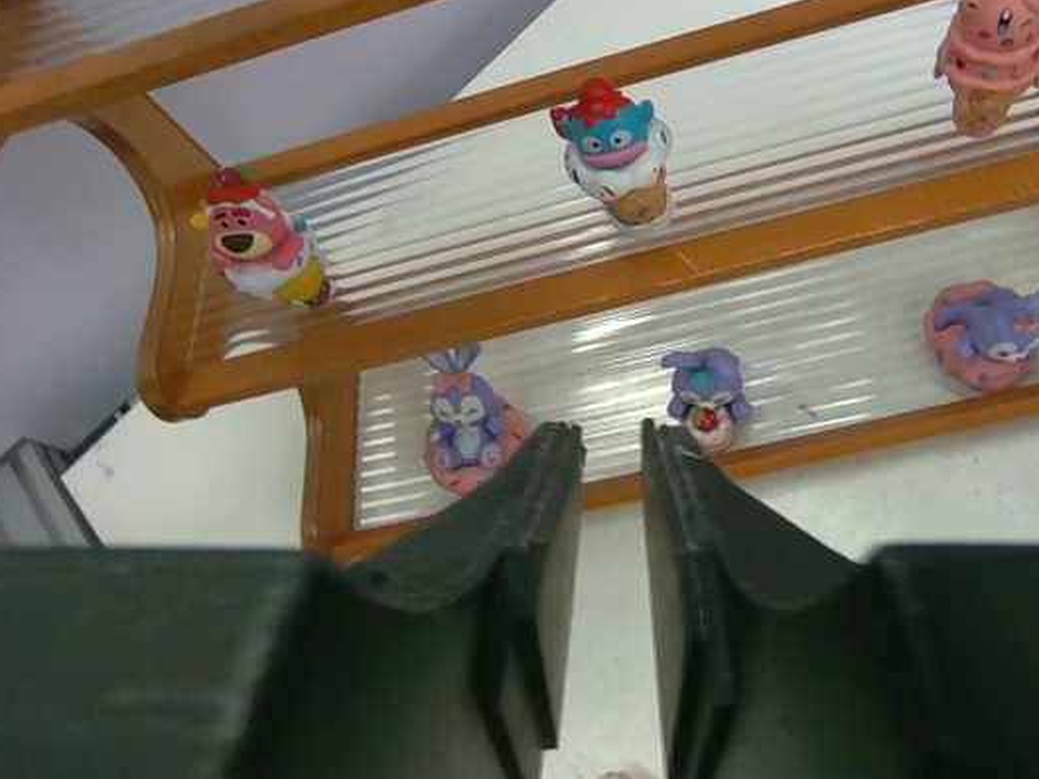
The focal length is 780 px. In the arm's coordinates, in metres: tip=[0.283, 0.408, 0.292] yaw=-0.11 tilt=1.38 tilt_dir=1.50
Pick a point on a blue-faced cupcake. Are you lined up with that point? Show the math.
Blue-faced cupcake: at (616, 152)
Spot straight below the gripper: (744, 613)
Offset right in the image ≈ -0.016 m
Offset up in the image ≈ 0.135 m
Image right, in the arm's axes = (cos(yaw), sin(yaw)) = (cos(-0.11), sin(-0.11)) = (0.994, -0.110)
Image up, in the arm's axes = (-sin(yaw), cos(yaw)) = (0.110, 0.994)
Move = offset right × image right + offset up × image up = -0.016 × (0.994, -0.110) + 0.135 × (0.110, 0.994) = (-0.001, 0.136) m
Goal = tip + move = (0.283, 0.408) + (-0.001, 0.136) = (0.282, 0.544) m
Length of the move = √((-0.001)² + 0.136²) = 0.136 m
Lined up (within 0.02 m)? 0.136 ≥ 0.02, so no
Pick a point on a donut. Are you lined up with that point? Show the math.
Donut: at (462, 419)
Spot straight below the gripper: (744, 613)
Offset right in the image ≈ -0.144 m
Offset up in the image ≈ 0.103 m
Image right, in the arm's axes = (cos(yaw), sin(yaw)) = (cos(-0.11), sin(-0.11)) = (0.994, -0.110)
Image up, in the arm's axes = (-sin(yaw), cos(yaw)) = (0.110, 0.994)
Move = offset right × image right + offset up × image up = -0.144 × (0.994, -0.110) + 0.103 × (0.110, 0.994) = (-0.132, 0.118) m
Goal = tip + move = (0.283, 0.408) + (-0.132, 0.118) = (0.151, 0.526) m
Length of the move = √((-0.132)² + 0.118²) = 0.177 m
Lined up (within 0.02 m)? 0.177 ≥ 0.02, so no
